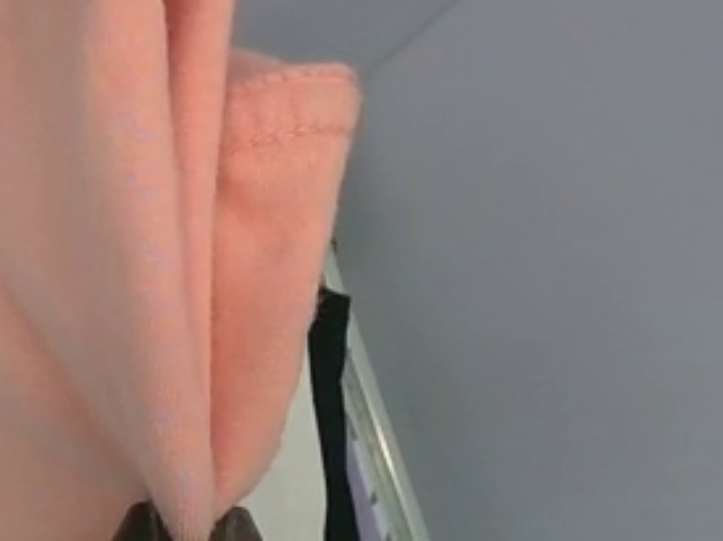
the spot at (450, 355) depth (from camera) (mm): 505
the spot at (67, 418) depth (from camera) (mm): 144
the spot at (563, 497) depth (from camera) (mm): 464
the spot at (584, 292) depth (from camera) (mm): 448
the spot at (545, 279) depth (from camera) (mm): 461
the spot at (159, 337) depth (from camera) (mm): 122
